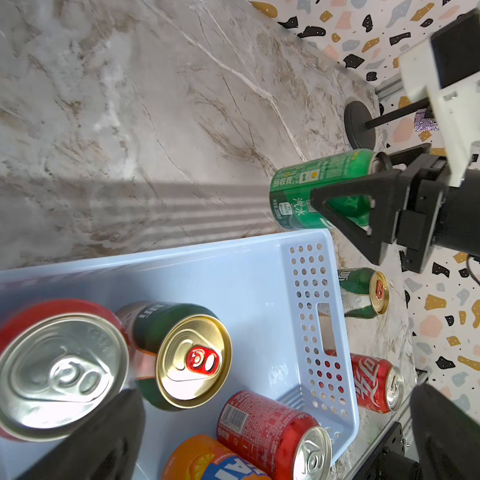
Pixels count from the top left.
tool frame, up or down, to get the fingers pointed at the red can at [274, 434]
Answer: In the gripper's own frame, pointing straight at the red can at [274, 434] requires the gripper to move down.
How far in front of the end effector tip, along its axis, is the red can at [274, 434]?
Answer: That'd be 8.7 cm.
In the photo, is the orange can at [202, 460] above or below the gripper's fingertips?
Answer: The orange can at [202, 460] appears below the gripper's fingertips in the photo.
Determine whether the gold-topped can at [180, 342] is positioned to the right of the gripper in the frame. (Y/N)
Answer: N
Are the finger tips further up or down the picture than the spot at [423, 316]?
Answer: In the picture, the finger tips appear further down.
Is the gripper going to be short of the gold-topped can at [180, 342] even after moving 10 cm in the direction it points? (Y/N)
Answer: N
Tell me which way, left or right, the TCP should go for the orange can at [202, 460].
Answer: For the orange can at [202, 460], it's left.
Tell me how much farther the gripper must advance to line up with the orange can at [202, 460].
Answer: The orange can at [202, 460]: 7.4 cm.
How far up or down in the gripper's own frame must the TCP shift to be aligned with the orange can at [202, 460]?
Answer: The TCP, moving up or down in the gripper's own frame to center on the orange can at [202, 460], needs to go 18.0 cm down.
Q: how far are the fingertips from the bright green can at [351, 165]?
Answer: I'd put it at 17.3 cm.
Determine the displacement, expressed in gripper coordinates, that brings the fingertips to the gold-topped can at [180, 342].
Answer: It's 6.0 cm to the left, 4.3 cm down and 6.8 cm forward.
